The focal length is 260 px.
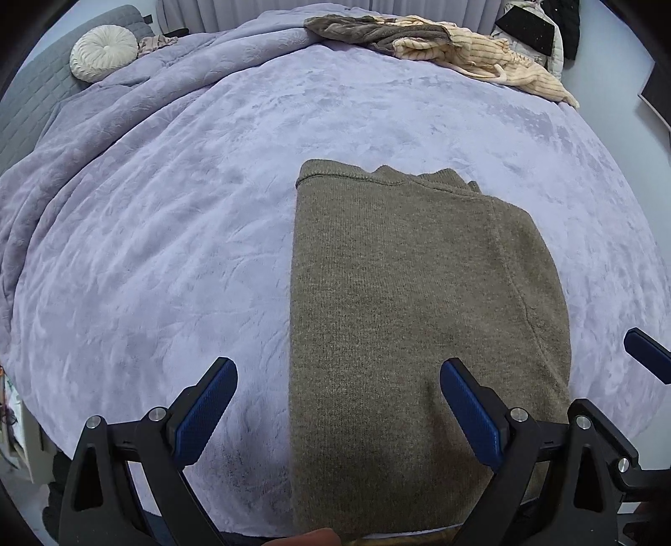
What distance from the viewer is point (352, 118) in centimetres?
29.5

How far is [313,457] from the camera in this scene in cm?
11.0

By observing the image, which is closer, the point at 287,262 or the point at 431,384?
the point at 431,384

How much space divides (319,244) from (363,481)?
0.475 ft

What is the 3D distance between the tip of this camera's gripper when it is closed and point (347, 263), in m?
0.059

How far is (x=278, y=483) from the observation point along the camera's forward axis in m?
0.136

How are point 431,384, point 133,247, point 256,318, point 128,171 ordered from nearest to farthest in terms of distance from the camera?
1. point 431,384
2. point 256,318
3. point 133,247
4. point 128,171

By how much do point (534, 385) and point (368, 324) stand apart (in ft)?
0.391

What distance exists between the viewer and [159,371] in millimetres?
165

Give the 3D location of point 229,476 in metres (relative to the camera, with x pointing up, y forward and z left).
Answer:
(-0.134, 0.136, 0.077)

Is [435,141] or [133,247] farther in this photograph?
[435,141]

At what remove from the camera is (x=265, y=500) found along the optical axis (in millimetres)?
131

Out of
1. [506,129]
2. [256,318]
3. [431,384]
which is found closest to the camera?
[431,384]

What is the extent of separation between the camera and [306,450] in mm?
112

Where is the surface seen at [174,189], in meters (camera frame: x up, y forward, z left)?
(0.115, 0.247, 0.192)

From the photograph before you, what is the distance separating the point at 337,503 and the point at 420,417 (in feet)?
0.211

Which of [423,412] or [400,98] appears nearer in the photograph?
[423,412]

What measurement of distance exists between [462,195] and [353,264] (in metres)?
0.120

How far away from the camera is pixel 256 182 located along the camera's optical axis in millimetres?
248

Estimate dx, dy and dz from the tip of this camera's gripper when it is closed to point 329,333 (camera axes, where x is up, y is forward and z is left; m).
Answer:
(0.009, 0.011, 0.004)

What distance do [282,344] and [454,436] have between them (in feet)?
0.419

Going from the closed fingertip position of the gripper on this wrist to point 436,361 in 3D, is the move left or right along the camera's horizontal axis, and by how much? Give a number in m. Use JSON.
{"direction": "right", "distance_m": 0.057}

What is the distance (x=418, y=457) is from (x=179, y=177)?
1.167ft

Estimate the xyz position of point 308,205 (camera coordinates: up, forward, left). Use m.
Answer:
(0.062, 0.189, 0.022)

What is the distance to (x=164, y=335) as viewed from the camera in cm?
17.6

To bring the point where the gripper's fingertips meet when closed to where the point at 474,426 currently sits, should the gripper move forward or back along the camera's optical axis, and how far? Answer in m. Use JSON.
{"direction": "back", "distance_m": 0.056}

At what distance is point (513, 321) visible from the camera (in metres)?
0.144
